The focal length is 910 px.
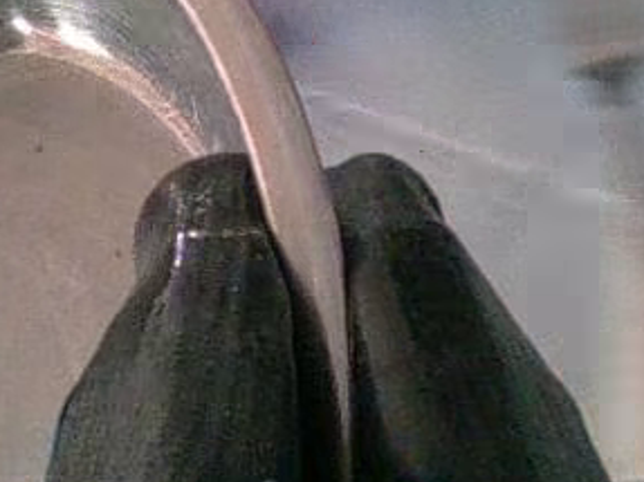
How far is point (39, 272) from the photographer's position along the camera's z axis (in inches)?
5.30

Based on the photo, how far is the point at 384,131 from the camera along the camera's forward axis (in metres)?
0.30

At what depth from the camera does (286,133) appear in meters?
0.08

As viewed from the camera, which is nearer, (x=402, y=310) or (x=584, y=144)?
(x=402, y=310)

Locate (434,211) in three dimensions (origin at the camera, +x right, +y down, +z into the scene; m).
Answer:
(0.010, -0.003, 0.082)

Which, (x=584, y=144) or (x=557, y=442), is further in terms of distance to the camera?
(x=584, y=144)

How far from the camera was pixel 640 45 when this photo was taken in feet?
0.87

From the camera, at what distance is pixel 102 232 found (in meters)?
0.13

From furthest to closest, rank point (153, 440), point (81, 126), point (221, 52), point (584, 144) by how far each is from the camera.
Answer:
1. point (584, 144)
2. point (81, 126)
3. point (221, 52)
4. point (153, 440)

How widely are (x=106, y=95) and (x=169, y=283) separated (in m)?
0.07

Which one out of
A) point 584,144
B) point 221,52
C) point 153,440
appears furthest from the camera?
point 584,144

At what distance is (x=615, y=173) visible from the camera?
0.23 m

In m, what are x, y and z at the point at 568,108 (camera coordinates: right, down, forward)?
(0.070, -0.038, 0.262)

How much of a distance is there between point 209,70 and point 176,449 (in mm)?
42

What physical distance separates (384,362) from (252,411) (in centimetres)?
1.1

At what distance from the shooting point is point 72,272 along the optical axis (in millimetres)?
130

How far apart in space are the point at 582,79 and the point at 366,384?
0.725ft

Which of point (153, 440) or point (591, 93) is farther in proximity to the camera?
point (591, 93)

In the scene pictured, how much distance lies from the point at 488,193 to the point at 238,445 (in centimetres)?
19.8

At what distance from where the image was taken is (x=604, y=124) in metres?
0.25

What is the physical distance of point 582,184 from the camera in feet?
0.78

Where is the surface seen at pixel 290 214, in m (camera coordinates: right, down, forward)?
(-0.003, -0.002, 0.077)
